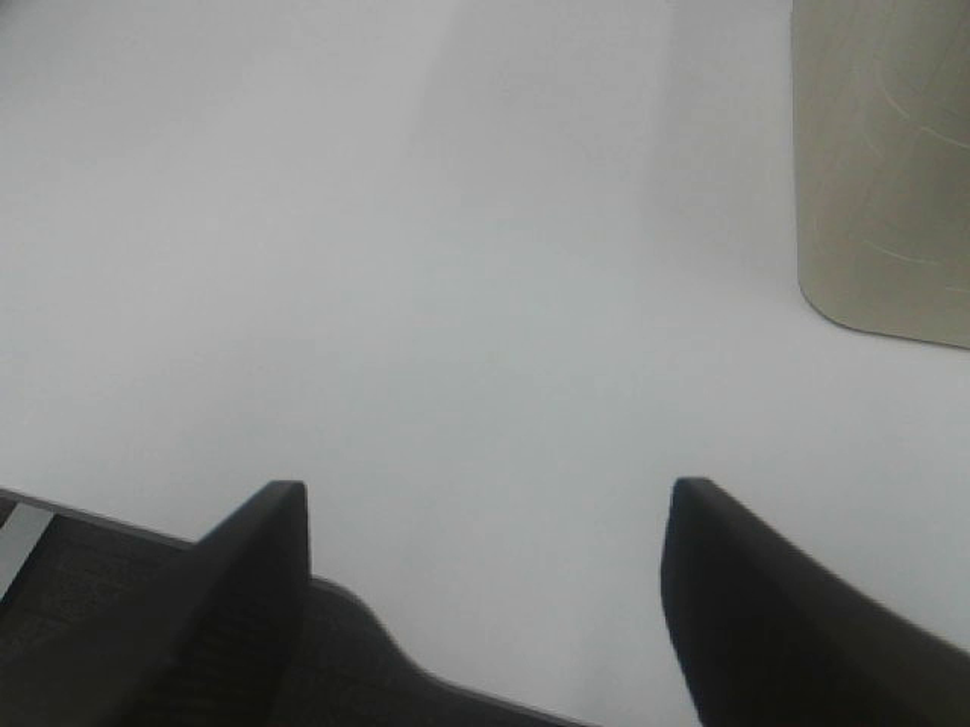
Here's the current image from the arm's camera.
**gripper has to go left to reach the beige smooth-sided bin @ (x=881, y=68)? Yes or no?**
no

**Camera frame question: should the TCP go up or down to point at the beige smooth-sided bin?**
To point straight at the beige smooth-sided bin, the robot's hand shifts in its camera picture up.

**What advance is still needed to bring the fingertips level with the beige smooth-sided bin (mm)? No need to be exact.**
The axial distance from the jaws to the beige smooth-sided bin is 202 mm.

